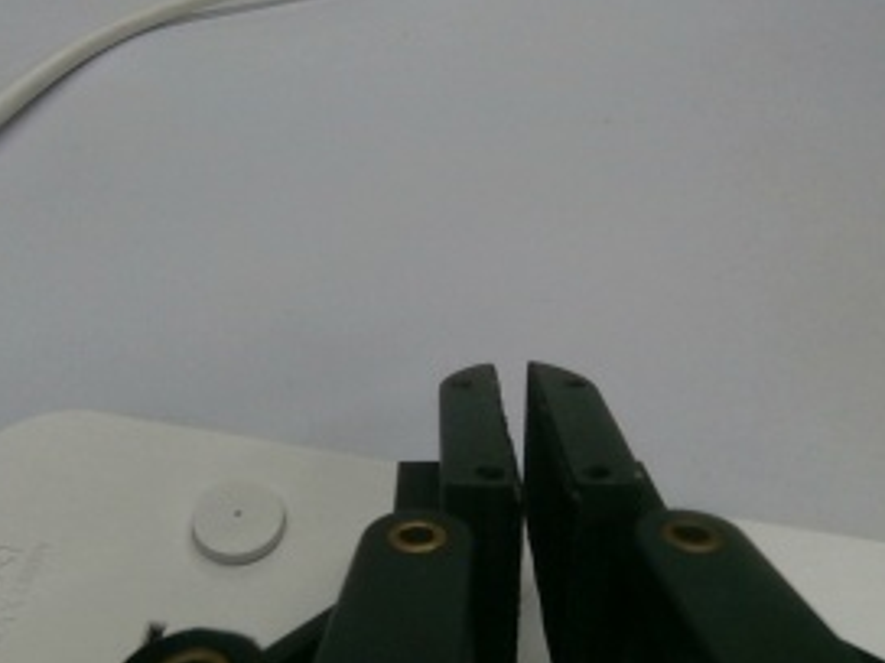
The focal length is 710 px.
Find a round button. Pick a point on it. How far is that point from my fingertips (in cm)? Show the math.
Where the fingertips would meet: at (499, 430), depth ≈ 11.4 cm
Round button: at (239, 524), depth ≈ 11.1 cm
Ahead = object depth - fingertip depth = 11.1 - 11.4 = -0.3 cm
Right of the fingertips ≈ -4.1 cm
Down from the fingertips ≈ 1.5 cm
Straight-line distance = √(ahead² + right² + down²) = √((-0.3)² + (-4.1)² + 1.5²) = 4.4 cm
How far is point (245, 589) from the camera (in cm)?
10.6
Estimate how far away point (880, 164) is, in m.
0.302
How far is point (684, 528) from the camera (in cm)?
7.0
